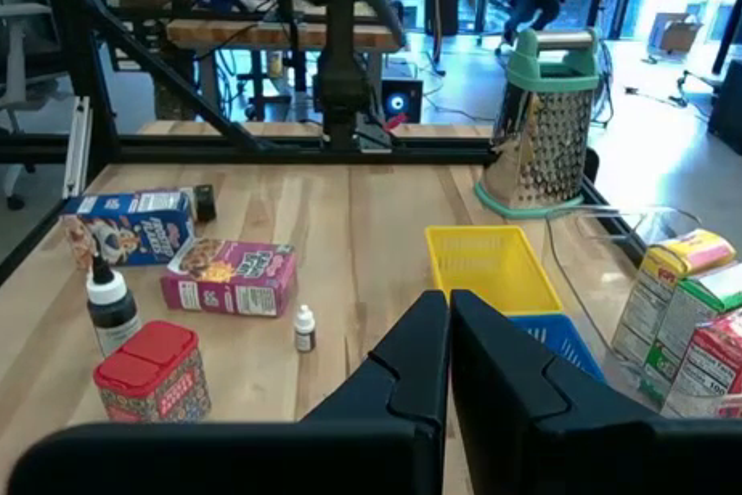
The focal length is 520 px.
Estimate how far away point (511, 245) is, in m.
0.595
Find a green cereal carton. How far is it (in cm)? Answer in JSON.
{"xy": [720, 290], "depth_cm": 39.0}
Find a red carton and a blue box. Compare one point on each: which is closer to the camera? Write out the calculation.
Red carton: at (148, 378), depth ≈ 35.5 cm
Blue box: at (138, 224), depth ≈ 55.9 cm
Compare the depths: 35.5 < 55.9
Answer: red carton
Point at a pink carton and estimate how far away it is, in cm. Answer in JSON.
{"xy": [227, 277], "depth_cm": 51.6}
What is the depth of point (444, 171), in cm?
85.2
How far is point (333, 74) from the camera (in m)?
0.752
